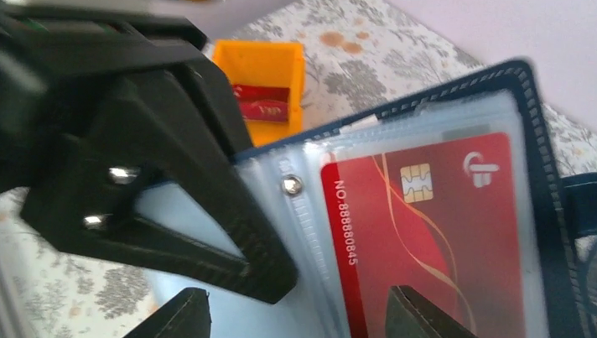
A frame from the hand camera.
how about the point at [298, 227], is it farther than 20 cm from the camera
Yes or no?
No
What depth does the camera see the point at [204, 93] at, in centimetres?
Maybe 11.5 cm.
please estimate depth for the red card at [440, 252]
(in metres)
0.111 m, roughly.
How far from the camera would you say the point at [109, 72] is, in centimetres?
8.5 cm.
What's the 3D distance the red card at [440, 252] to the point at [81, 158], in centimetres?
My estimate is 10.6 cm.
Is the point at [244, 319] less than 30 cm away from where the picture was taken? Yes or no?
Yes
